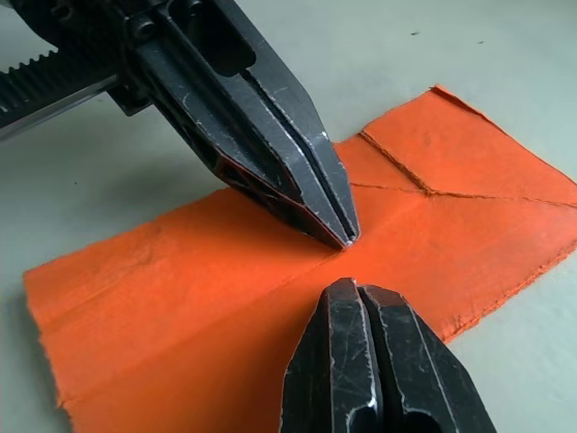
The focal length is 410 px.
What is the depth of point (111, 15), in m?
0.097
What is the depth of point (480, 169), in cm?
13.4
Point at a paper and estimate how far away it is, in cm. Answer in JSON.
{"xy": [171, 323], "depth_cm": 10.2}
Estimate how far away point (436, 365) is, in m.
0.067
